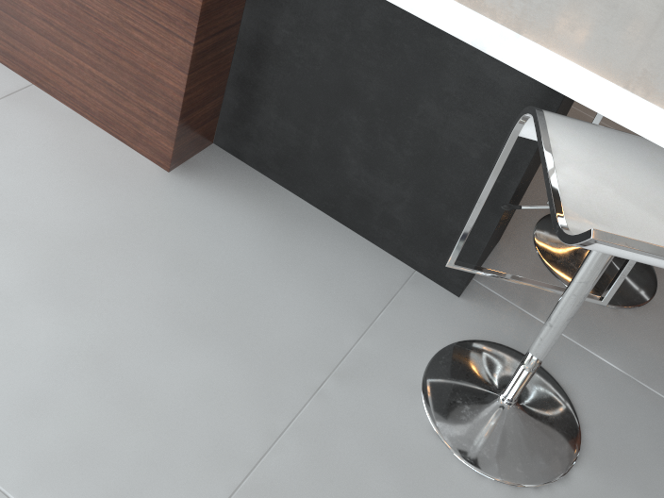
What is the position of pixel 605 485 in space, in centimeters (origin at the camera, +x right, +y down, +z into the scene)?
(55, 47, 173)

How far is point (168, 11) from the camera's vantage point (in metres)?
1.77

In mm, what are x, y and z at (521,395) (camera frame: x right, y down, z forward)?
(399, 306, 1798)

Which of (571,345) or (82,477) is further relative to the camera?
(571,345)

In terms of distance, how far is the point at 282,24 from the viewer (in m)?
1.85

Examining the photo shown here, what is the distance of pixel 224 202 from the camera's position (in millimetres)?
2015

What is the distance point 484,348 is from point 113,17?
1125 millimetres

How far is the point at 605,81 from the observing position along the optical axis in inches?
52.3

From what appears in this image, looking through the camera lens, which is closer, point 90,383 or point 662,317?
point 90,383

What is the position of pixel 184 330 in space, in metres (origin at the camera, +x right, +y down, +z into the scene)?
(-0.30, 0.16, 1.72)

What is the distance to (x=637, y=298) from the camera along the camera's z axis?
216cm

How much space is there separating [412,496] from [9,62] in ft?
4.80

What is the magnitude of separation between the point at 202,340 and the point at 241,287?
0.57 feet

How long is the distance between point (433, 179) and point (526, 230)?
50 centimetres

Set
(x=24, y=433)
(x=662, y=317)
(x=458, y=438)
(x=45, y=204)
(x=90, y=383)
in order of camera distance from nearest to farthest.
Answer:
(x=24, y=433) < (x=90, y=383) < (x=458, y=438) < (x=45, y=204) < (x=662, y=317)

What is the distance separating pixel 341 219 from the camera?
6.77 feet

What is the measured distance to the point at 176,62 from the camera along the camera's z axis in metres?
1.84

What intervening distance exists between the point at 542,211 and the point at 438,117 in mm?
693

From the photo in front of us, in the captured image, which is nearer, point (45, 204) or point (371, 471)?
point (371, 471)

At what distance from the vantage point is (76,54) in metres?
1.99

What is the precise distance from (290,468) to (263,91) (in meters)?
0.88

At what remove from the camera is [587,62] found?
1.35 m

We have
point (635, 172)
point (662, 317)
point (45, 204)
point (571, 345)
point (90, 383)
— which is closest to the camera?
point (635, 172)
